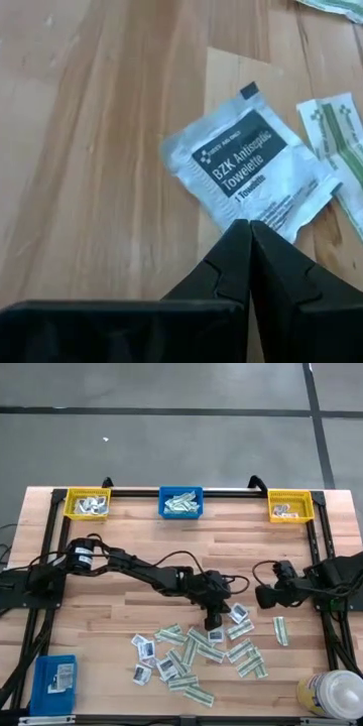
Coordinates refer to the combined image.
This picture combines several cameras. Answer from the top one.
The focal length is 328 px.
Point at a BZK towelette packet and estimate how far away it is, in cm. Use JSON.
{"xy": [245, 172], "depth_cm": 12.2}
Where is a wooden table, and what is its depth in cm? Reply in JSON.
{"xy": [50, 151], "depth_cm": 10.4}
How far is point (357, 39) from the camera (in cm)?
18.6
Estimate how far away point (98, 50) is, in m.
0.126
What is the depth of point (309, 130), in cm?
14.1
